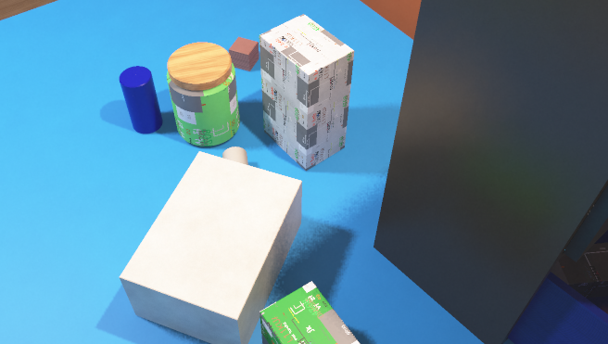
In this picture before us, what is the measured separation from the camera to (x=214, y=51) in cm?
75.9

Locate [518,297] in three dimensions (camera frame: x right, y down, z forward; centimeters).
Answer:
(19.6, 11.5, 54.8)

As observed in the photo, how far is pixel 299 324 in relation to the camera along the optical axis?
564 millimetres

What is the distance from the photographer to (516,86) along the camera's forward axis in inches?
16.68

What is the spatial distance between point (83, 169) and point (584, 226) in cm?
60.6

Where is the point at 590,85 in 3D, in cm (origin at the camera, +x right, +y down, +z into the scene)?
(18.1, -5.4, 38.0)

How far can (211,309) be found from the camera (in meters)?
0.561

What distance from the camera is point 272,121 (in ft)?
2.597

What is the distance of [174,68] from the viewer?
737mm

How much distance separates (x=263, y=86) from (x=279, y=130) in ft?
0.210

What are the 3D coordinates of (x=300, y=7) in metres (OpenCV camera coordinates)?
(-0.006, -0.287, 1.025)

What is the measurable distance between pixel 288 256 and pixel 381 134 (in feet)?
0.780

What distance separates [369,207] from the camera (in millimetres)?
748

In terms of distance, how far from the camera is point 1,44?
3.120 feet

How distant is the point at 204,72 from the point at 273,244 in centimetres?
25.0

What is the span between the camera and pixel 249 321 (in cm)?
60.6
